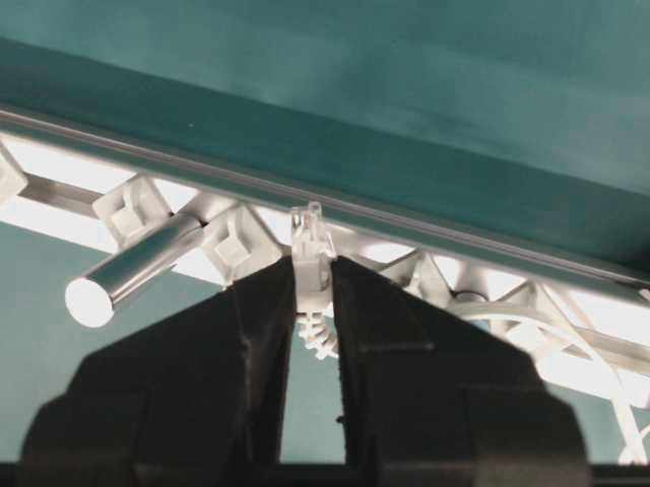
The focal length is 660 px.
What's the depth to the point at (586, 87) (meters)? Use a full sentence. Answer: The depth of the point at (586, 87) is 0.176m.
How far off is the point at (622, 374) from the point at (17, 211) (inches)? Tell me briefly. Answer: Straight-line distance, the point at (17, 211) to the point at (622, 374): 7.3in.
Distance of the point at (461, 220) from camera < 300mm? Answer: yes
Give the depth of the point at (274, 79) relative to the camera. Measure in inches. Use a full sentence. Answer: From where the picture was taken, the point at (274, 79) is about 7.9in away.
